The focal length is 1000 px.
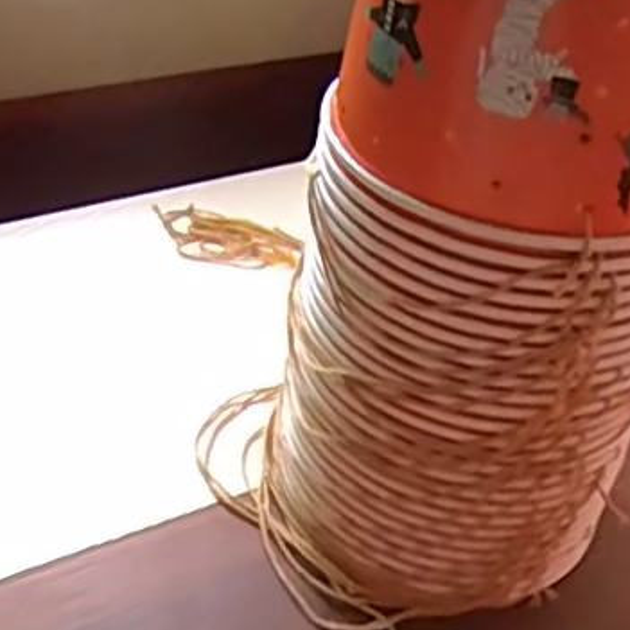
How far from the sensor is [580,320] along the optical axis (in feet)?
1.26

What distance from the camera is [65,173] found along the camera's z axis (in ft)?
3.17

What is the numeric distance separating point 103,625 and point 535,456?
0.20 m

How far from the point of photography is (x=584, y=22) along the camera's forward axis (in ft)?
1.07

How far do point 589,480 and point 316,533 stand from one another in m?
0.13

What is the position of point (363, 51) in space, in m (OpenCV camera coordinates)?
(0.019, -0.102, 0.382)

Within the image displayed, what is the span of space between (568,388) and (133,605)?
21.5 cm

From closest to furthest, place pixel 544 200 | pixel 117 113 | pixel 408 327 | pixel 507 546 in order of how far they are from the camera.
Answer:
pixel 544 200, pixel 408 327, pixel 507 546, pixel 117 113

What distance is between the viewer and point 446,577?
0.47 metres

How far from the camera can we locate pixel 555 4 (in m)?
0.32

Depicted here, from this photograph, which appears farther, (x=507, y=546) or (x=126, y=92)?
(x=126, y=92)

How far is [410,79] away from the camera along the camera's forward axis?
362mm

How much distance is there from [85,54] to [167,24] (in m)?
0.12

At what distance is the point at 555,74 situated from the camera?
1.104 ft

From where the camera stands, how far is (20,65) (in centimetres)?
126.3

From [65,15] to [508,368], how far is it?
3.091 feet

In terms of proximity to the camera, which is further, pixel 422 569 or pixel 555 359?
pixel 422 569

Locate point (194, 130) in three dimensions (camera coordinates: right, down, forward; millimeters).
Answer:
(-122, -187, 996)

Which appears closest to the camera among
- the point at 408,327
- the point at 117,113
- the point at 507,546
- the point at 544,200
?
the point at 544,200

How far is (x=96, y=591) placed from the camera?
46.5 cm

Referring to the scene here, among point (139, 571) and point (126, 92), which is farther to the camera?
point (126, 92)

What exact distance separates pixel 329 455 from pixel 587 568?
146 mm

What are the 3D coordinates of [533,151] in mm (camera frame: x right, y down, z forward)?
(76, -57, 352)
